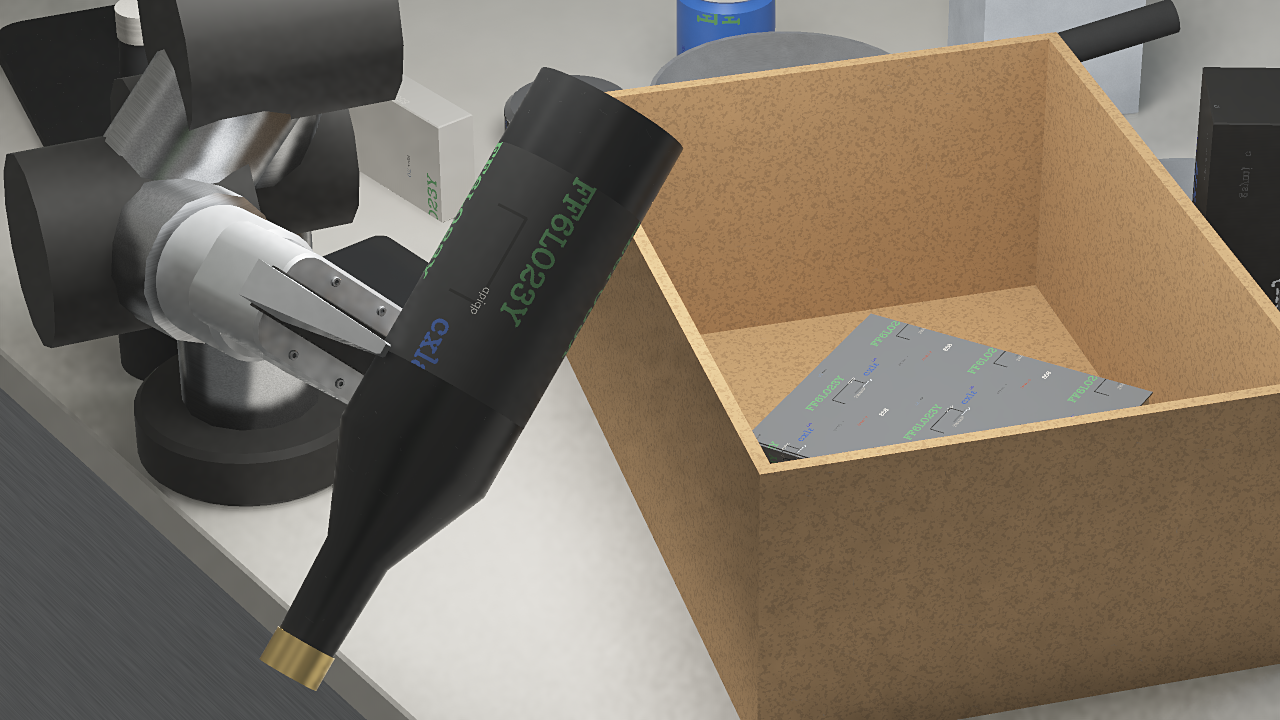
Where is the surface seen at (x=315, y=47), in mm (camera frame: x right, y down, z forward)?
(-161, -155, 1883)

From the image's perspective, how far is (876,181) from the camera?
2227mm

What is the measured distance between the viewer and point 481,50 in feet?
8.436

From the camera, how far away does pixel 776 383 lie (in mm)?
2204

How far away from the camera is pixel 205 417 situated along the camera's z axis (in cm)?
211.2

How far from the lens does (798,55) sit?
2388mm

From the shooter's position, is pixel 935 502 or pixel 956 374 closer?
pixel 935 502

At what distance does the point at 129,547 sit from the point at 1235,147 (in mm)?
1577

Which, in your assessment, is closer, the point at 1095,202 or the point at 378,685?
the point at 378,685

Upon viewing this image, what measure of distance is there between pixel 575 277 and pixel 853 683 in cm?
30.3

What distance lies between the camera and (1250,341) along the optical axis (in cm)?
197.1

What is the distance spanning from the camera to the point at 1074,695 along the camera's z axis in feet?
6.391

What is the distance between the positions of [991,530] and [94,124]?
0.826m

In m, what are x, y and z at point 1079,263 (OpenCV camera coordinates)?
(0.257, -0.056, 2.213)

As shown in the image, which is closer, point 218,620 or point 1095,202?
point 1095,202

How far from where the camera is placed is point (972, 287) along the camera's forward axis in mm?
2285

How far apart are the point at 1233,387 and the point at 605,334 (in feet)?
1.163
